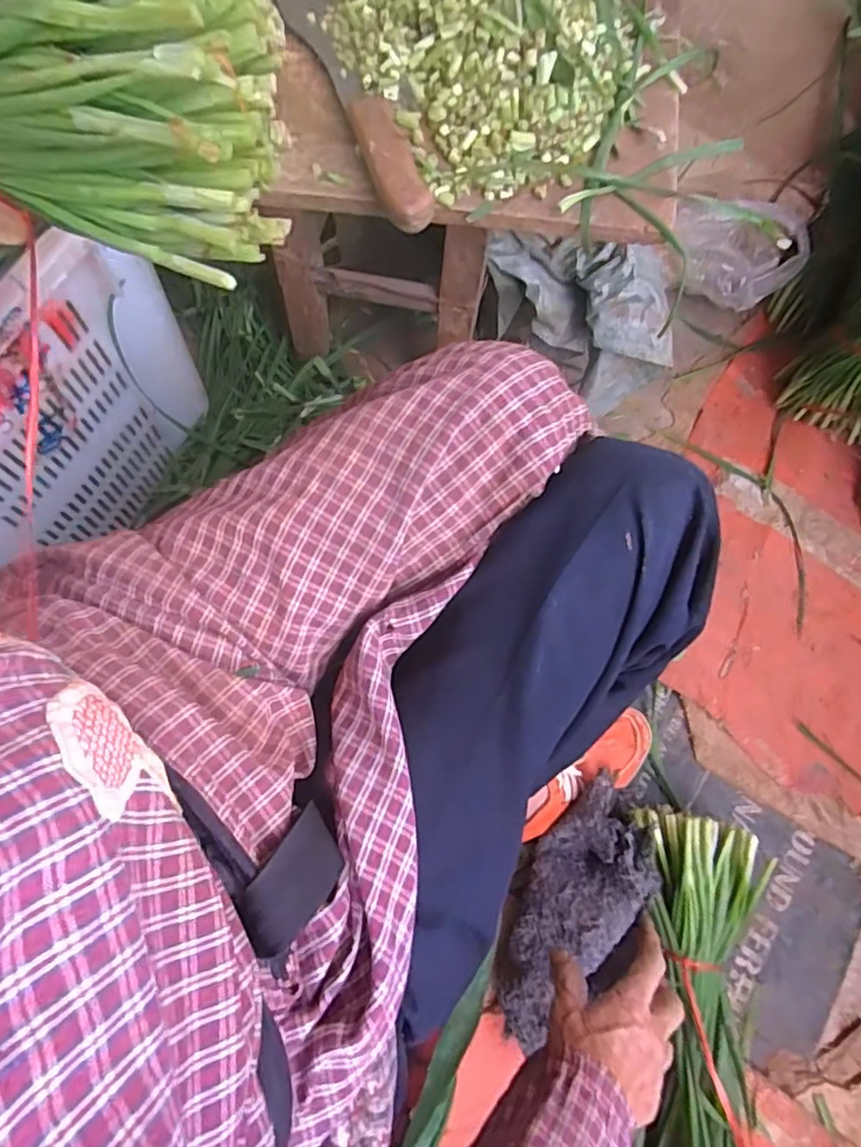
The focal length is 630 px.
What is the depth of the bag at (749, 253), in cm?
85.7
